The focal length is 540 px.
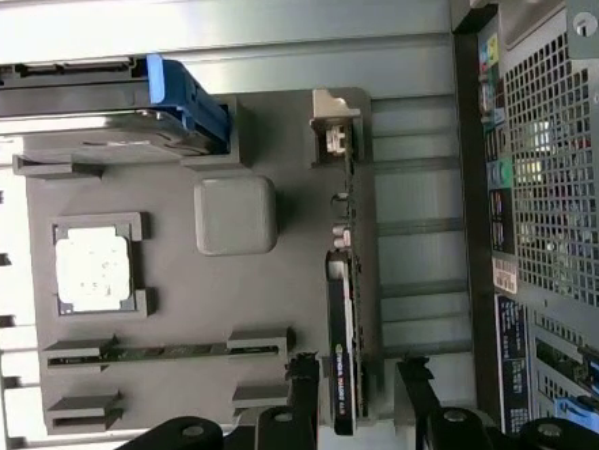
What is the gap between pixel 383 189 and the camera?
33.9cm

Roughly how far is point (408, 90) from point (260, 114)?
0.310 ft

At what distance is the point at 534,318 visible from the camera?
11.19 inches

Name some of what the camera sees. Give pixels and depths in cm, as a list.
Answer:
- gpu (344, 321): 26.3 cm
- pillar (237, 216): 20.0 cm

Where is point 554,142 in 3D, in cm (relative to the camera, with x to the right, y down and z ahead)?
(11.1, -3.6, 22.6)

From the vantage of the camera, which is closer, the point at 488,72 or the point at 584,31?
the point at 584,31

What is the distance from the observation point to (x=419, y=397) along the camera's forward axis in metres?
0.121

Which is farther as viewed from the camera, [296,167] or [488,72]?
[296,167]

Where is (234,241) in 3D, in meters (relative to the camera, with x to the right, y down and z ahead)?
(-0.024, 0.006, 0.200)

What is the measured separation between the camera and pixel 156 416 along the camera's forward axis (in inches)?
13.65

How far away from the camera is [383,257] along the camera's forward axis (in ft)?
1.120

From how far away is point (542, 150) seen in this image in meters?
0.240

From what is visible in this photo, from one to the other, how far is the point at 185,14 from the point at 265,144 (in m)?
0.098

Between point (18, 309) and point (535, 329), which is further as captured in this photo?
point (18, 309)

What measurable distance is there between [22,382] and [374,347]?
9.17 inches

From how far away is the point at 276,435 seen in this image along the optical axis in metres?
0.099

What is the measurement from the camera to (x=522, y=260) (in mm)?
274

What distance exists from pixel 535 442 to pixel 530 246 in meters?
0.184
